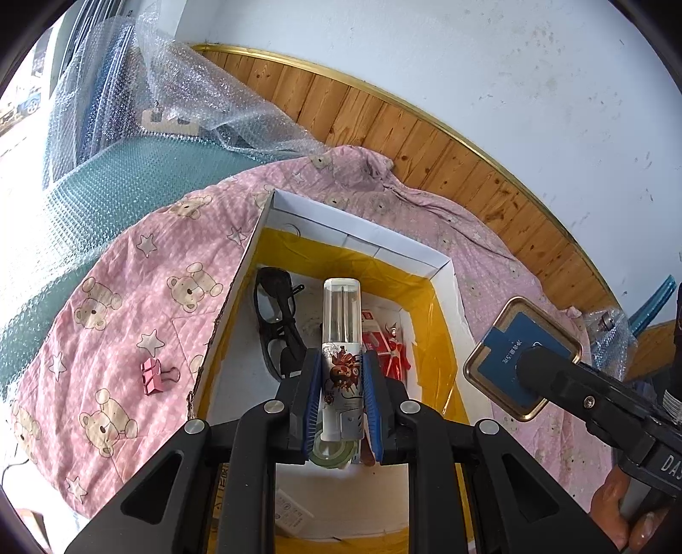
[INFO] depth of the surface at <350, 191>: 21in
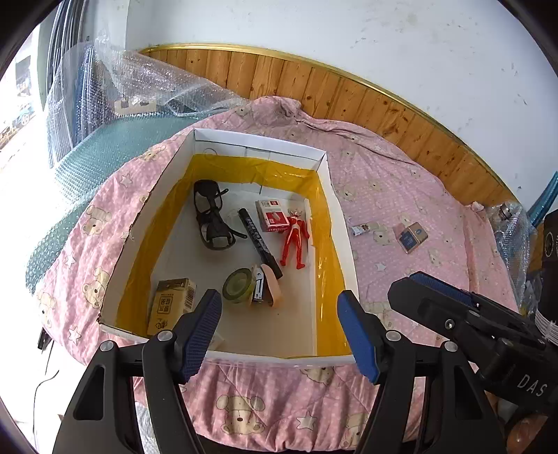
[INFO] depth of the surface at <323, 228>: 12in
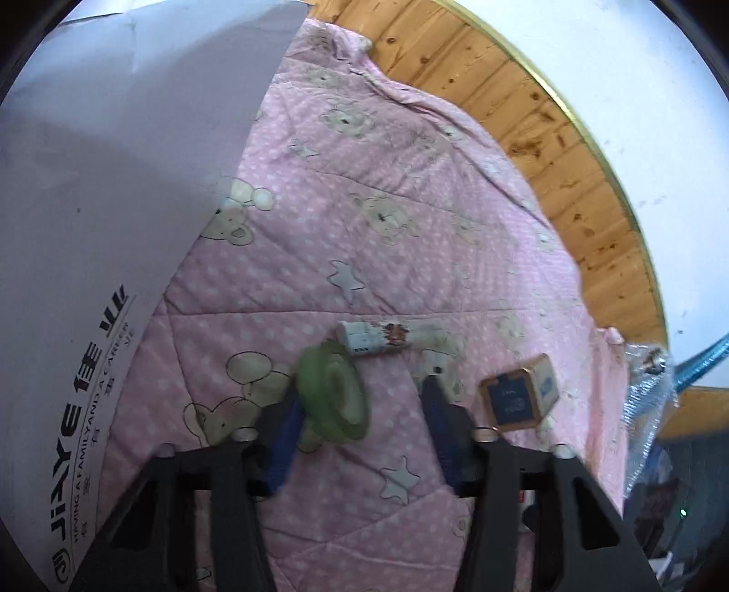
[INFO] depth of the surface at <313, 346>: 6in
